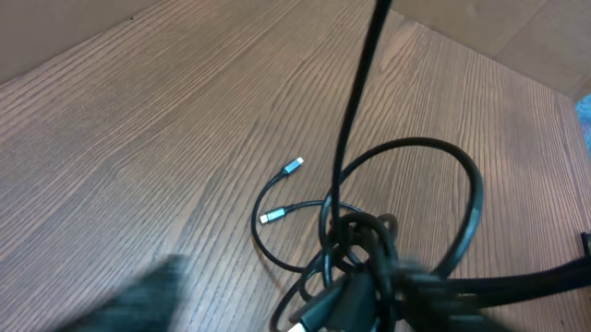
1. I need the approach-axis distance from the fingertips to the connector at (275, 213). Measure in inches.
7.8 inches
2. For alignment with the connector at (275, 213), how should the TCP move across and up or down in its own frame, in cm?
2.2 centimetres left / 11.6 centimetres down
